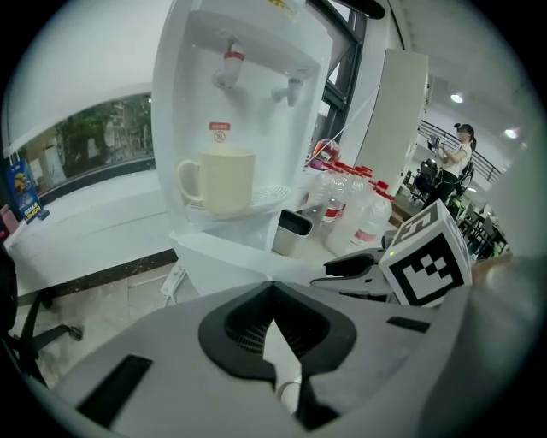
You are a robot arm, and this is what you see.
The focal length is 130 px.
Operator: how far is it the cream cup at (224,180) to point (367,155)
Robot: 145.6 cm
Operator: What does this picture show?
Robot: It shows a wide-angle view from a gripper facing a white water dispenser with a cream mug on its tray and clear bottles with red caps beside it.
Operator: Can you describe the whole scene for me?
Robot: A white water dispenser stands in a bright indoor space, with a mug under its taps and a group of red-capped plastic bottles to its right. Part of a gripper with a black-and-white marker cube fills the foreground. A window with greenery outside is on the left, and a person in a cap is in the background on the right.
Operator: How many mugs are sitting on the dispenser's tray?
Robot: There is one mug on the tray.
Operator: Compute the depth of the cream cup at (224,180) in camera coordinates.
Robot: 15.7 cm
